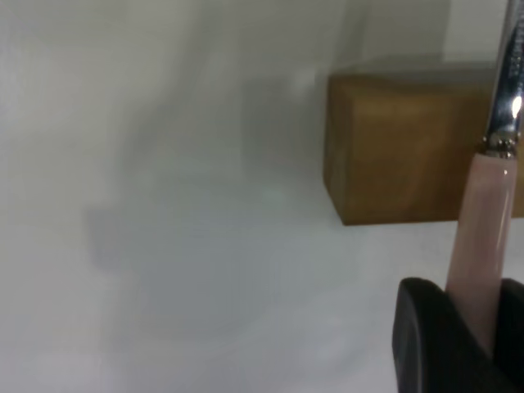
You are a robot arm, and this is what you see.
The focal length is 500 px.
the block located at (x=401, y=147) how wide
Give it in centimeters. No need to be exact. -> 4 centimeters
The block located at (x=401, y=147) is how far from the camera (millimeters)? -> 112 millimeters
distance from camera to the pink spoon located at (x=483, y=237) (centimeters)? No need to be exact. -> 11 centimeters
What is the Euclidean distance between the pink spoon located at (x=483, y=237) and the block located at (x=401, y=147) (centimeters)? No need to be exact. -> 3 centimeters
